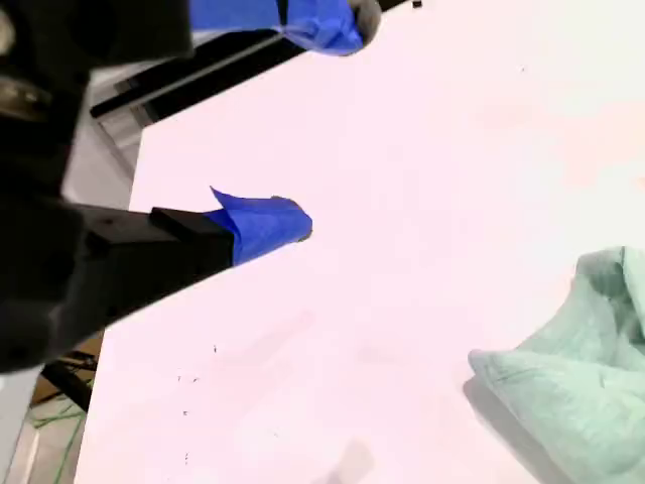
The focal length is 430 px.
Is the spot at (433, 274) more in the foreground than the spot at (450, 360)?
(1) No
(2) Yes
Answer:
(1)
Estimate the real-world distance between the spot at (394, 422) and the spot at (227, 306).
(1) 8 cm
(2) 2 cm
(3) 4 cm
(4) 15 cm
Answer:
(4)
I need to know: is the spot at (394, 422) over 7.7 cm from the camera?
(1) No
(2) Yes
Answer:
(2)
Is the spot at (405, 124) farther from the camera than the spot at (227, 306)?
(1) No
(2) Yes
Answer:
(2)
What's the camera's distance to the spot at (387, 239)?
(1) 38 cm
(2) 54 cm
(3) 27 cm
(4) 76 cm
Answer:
(3)
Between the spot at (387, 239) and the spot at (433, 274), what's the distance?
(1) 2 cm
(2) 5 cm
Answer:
(2)
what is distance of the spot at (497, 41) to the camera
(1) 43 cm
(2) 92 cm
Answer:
(1)
